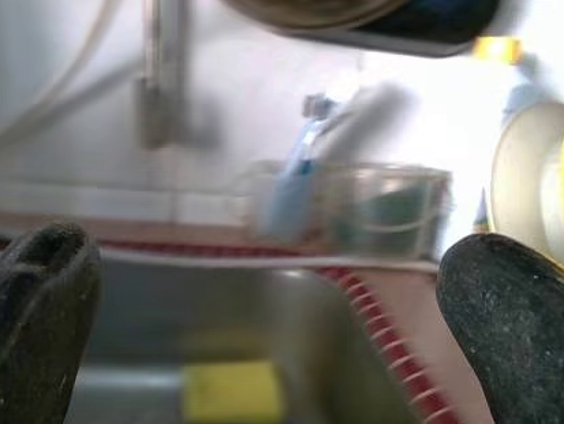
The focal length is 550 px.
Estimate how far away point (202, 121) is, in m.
0.599
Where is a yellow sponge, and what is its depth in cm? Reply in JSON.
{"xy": [232, 394], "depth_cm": 54.1}
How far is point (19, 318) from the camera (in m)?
0.068
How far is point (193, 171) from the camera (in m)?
0.617
